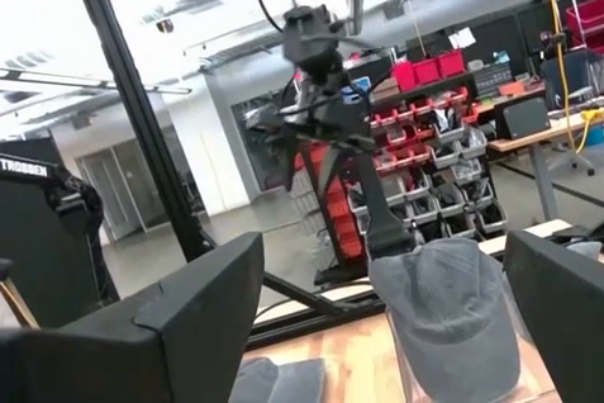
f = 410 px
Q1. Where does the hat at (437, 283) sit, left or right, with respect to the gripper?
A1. right

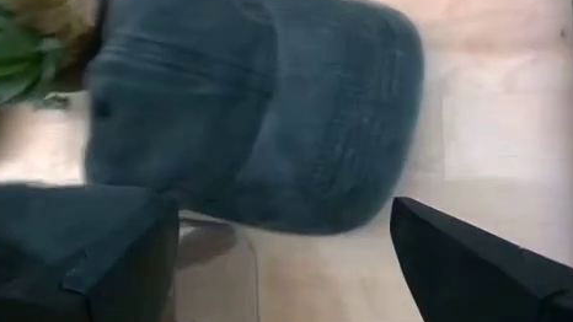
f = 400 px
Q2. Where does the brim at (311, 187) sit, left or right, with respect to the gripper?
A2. right

